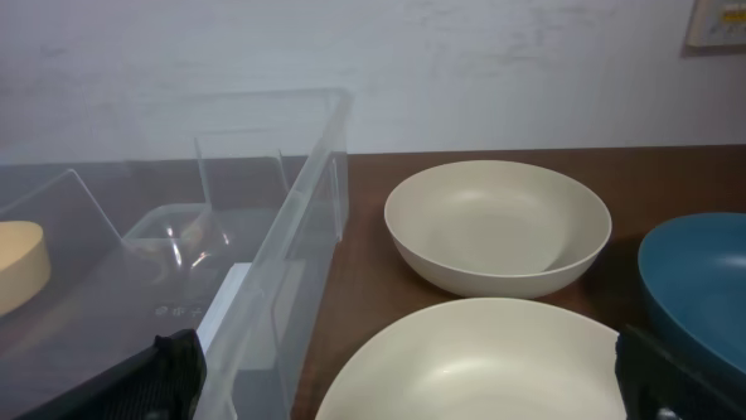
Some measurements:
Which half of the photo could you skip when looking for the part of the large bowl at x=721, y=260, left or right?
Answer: Left.
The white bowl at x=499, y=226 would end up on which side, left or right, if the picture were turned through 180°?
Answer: Left.
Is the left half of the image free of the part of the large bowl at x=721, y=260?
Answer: Yes.
